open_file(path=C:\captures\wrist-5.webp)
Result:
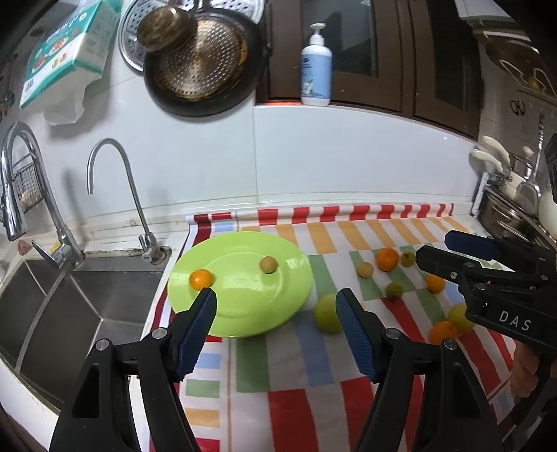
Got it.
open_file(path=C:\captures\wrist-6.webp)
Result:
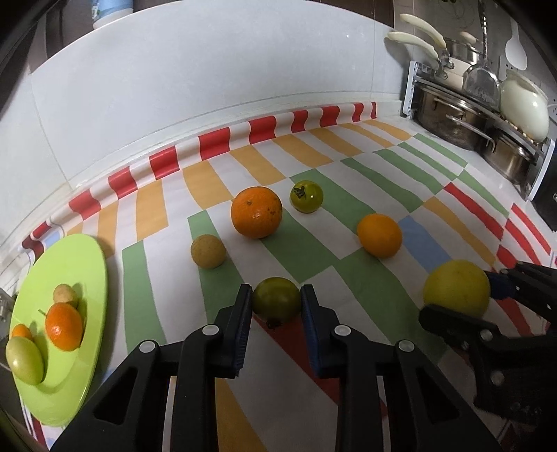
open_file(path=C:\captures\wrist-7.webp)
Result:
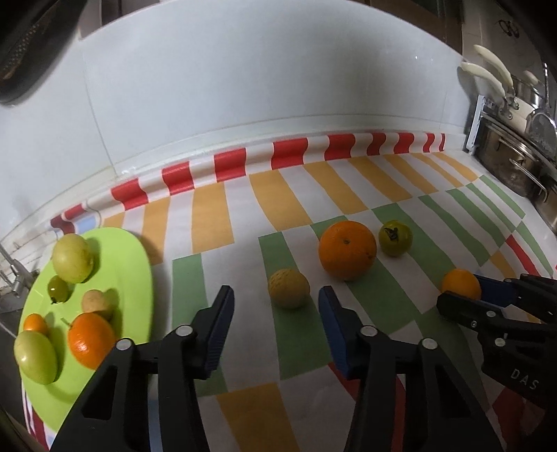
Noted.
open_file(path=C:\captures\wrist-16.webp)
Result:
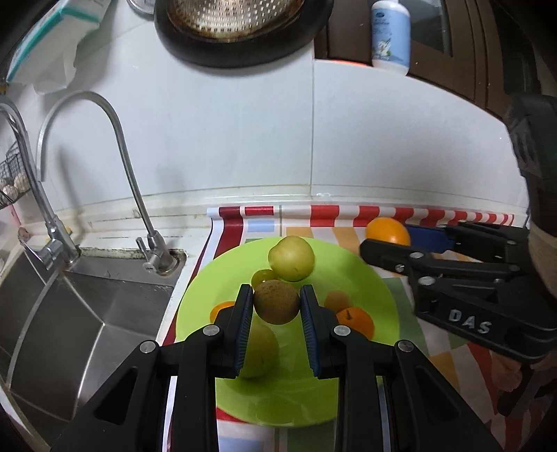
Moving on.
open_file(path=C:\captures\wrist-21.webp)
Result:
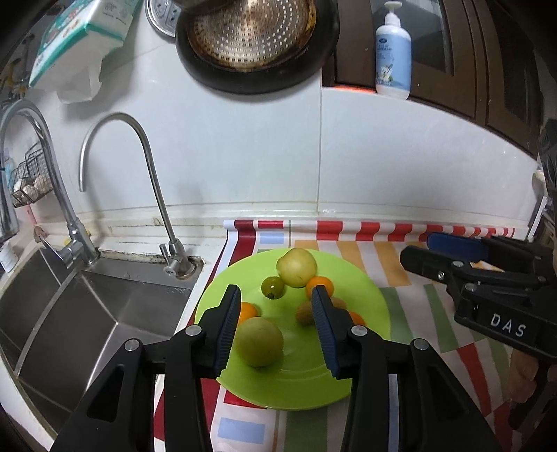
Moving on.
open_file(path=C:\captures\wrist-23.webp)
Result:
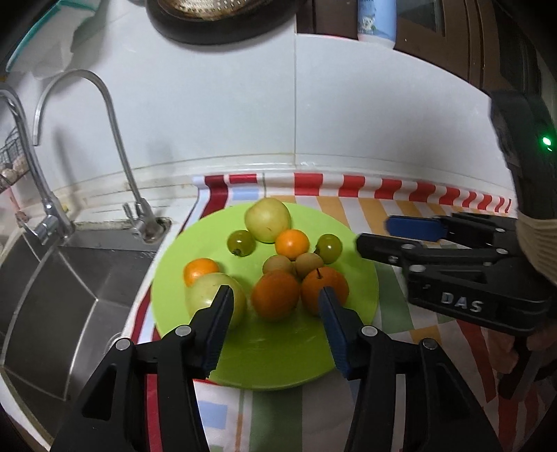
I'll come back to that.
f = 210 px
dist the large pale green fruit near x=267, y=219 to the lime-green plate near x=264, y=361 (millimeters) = 137
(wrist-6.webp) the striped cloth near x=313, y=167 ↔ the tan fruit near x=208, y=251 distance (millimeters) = 167
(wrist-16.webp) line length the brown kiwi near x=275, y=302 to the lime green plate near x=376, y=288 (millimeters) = 151
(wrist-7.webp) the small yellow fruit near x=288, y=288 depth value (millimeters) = 127
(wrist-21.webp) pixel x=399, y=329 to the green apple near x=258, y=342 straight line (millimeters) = 169
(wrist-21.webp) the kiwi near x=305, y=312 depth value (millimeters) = 219
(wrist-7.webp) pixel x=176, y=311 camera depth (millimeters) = 138
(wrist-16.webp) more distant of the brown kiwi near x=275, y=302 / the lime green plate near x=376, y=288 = lime green plate
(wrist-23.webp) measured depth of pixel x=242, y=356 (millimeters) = 144
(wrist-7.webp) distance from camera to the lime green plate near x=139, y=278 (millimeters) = 138
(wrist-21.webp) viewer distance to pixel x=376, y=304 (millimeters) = 226
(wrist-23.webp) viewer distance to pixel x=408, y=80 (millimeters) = 205
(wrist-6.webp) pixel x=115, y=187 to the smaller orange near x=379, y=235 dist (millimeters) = 308
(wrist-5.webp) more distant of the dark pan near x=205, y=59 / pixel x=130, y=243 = pixel x=130, y=243
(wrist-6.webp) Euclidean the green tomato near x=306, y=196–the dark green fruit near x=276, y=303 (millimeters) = 103
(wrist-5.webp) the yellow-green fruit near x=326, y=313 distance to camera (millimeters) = 235
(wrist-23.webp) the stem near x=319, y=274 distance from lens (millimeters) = 166
